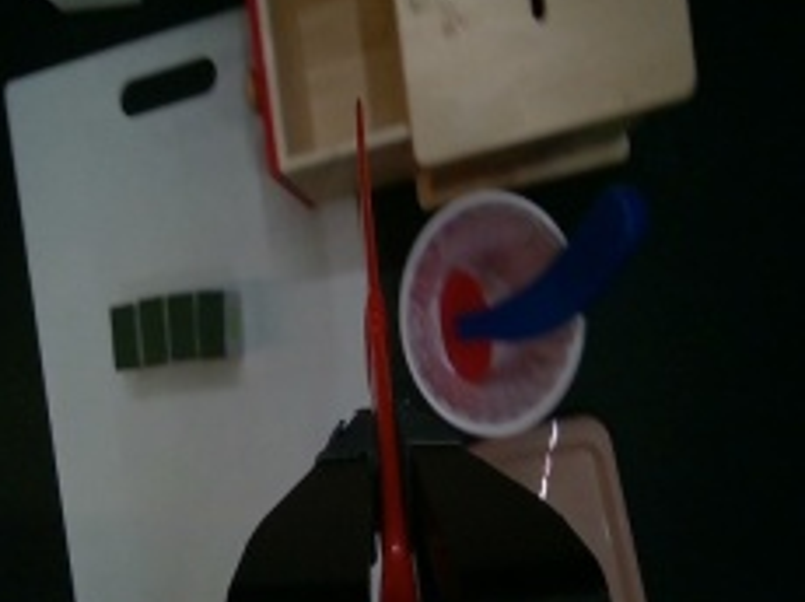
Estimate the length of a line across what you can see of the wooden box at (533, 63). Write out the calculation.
Physical size: about 24.5 cm
Endpoints: (253, 63), (691, 63)
Size in pixels = 691 - 253 = 438 px
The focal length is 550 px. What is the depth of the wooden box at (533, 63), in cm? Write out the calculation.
Distance from the camera = focal length * physical size / size in pixels = 550 * 24.5 / 438 = 30.8 cm
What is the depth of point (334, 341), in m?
0.417
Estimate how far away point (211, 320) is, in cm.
39.5
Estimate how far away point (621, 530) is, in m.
0.386
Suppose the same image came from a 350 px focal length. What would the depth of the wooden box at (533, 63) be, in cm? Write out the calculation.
Distance from the camera = focal length * physical size / size in pixels = 350 * 24.5 / 438 = 19.6 cm
